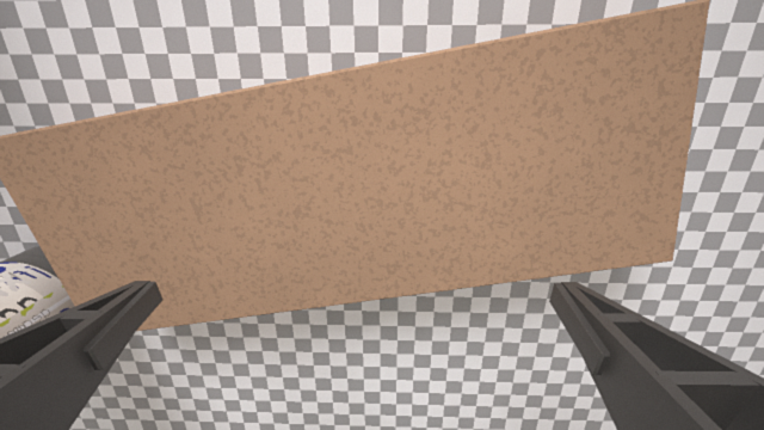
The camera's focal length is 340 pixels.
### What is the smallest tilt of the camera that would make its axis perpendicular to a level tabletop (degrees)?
about 21 deg

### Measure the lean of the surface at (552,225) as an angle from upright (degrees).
about 90 deg

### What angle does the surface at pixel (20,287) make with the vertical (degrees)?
about 0 deg

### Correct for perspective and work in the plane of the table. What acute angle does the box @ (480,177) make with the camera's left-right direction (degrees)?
about 10 deg

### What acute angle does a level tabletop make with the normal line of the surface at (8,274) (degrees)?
about 0 deg

